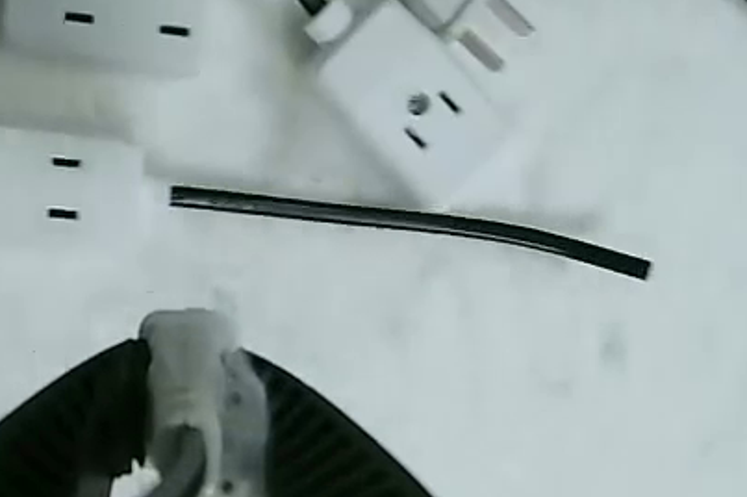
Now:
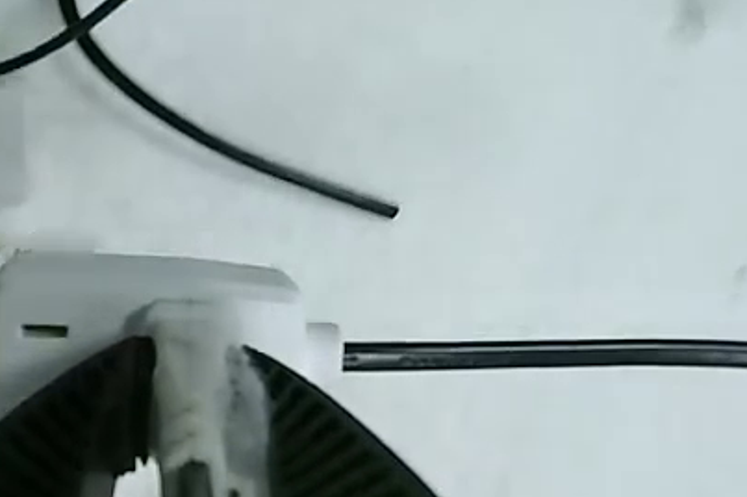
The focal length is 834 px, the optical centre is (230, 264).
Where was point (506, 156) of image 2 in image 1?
out of view
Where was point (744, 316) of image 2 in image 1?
out of view
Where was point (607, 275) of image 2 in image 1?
out of view
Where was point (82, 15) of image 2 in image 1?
out of view
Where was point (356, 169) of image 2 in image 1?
out of view
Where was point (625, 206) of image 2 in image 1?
out of view
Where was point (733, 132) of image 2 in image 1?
out of view
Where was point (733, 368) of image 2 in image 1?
out of view
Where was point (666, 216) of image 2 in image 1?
out of view
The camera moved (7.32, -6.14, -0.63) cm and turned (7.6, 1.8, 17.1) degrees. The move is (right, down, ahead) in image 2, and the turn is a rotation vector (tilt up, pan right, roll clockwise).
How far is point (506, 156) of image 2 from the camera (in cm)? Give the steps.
Match in image 1: out of view, so can't triangulate
Estimated depth ≈ 26.1 cm
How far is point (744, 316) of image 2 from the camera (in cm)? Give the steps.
Match in image 1: out of view, so can't triangulate
Estimated depth ≈ 27.5 cm
